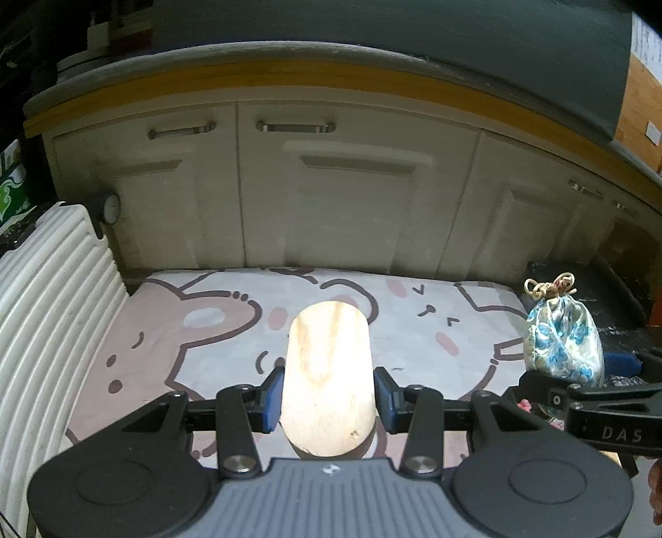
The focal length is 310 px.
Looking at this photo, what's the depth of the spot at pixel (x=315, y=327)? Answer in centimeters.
15.1 cm
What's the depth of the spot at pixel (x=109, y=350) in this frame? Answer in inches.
14.9 in
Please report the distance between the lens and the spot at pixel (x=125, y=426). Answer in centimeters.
7.1 cm
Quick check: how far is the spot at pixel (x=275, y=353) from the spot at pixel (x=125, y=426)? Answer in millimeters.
337 mm
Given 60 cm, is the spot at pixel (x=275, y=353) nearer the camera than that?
yes
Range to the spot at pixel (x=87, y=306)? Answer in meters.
0.352 m
